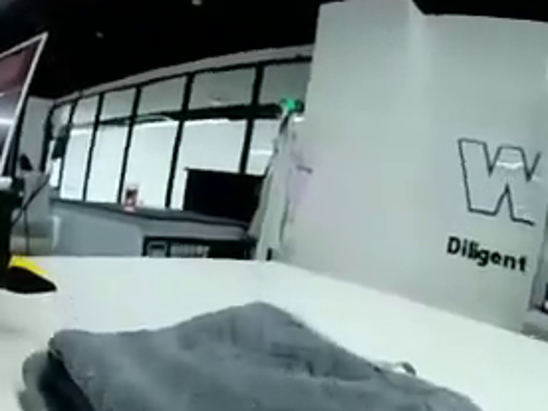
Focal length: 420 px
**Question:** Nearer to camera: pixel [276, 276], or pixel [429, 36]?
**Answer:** Pixel [276, 276].

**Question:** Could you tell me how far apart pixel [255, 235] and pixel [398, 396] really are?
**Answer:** 8.2 feet.

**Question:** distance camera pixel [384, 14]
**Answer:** 8.8 feet.

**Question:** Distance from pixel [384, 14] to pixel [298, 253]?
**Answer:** 5.9 feet.

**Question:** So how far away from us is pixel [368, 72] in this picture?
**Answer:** 9.0 feet.

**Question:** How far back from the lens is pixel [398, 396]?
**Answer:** 0.7 feet.

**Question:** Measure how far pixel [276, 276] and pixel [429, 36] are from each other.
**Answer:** 8.2 feet.

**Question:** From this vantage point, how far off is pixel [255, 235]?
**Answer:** 8.8 feet.

